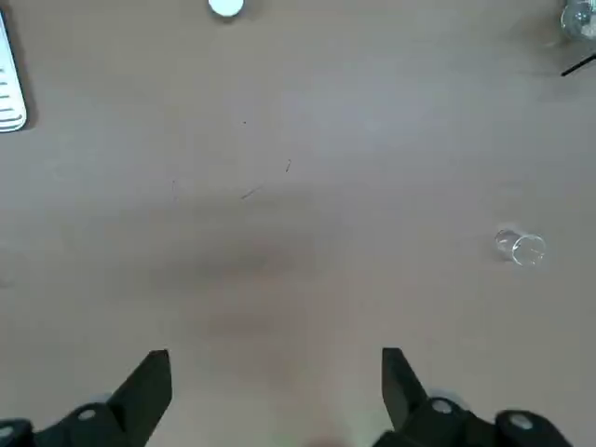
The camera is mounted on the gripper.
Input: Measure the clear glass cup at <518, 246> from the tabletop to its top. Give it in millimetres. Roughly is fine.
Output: 21 mm
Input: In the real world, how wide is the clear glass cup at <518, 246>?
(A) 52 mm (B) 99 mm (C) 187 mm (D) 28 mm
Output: A
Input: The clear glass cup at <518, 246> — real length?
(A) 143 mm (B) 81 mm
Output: B
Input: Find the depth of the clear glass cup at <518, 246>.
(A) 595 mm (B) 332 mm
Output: A
